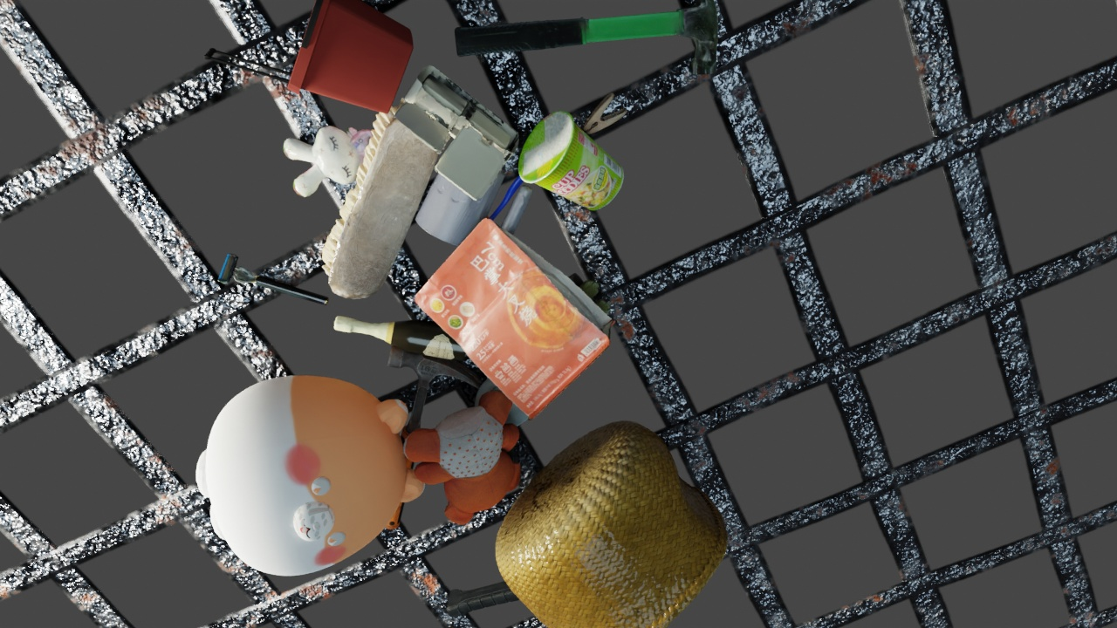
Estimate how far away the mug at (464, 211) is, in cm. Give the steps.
Opposite edges: (416, 224), (503, 175)
True size across the line of sight ≈ 12.7 cm
Apparent size = sqrt((503 - 416)^2 + (224 - 175)^2) = 100 px
Focal length ≈ 800 px
Depth = focal length * true size / apparent size = 800 * 12.7 / 100 = 101.6 cm
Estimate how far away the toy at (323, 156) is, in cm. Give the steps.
Opposite edges: (283, 144), (367, 144)
True size across the line of sight ≈ 10.7 cm
Apparent size = 367 - 283 = 84 px
Depth = focal length * true size / apparent size = 800 * 10.7 / 84 = 101.9 cm
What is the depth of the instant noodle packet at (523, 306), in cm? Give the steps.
Opposite edges: (447, 257), (574, 380)
True size across the line of sight ≈ 22.7 cm
Apparent size = sqrt((574 - 447)^2 + (380 - 257)^2) = 177 px
Depth = focal length * true size / apparent size = 800 * 22.7 / 177 = 102.6 cm
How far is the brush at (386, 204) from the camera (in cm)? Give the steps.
Opposite edges: (410, 130), (342, 298)
True size across the line of sight ≈ 23.2 cm
Apparent size = sqrt((410 - 342)^2 + (298 - 130)^2) = 181 px
Depth = focal length * true size / apparent size = 800 * 23.2 / 181 = 102.5 cm
